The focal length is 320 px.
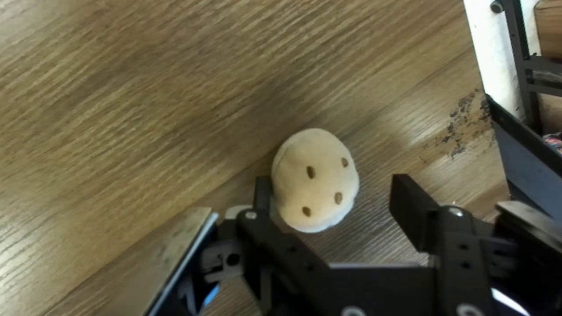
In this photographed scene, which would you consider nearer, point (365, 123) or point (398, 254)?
point (365, 123)

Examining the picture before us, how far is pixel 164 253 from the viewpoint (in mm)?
98

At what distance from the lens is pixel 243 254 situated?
0.384 feet

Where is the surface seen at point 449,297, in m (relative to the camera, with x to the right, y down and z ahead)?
(0.038, 0.031, 0.073)

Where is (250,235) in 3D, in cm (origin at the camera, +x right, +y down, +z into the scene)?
(-1.0, 2.6, 11.0)

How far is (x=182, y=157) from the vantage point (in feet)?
0.531

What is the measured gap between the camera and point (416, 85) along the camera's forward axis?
0.181 meters

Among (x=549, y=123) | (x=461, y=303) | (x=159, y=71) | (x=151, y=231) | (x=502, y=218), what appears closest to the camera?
(x=461, y=303)

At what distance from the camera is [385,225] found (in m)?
0.216

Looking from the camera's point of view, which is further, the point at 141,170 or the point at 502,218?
the point at 141,170

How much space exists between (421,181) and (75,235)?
7.93 inches

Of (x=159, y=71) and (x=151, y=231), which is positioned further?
(x=151, y=231)

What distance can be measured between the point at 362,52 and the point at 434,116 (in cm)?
6.4

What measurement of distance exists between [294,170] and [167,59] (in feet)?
0.249

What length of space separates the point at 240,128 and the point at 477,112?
0.149 m

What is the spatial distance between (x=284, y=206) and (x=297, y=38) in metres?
0.080

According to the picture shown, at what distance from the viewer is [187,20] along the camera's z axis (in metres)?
0.139

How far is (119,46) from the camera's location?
13.6 cm

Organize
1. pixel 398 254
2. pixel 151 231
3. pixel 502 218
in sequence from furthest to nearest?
pixel 398 254 → pixel 151 231 → pixel 502 218

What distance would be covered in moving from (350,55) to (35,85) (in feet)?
0.466

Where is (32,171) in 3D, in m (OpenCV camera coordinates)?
(-0.112, 0.006, 0.145)

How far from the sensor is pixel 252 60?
0.152m

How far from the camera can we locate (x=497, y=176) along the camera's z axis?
226 mm
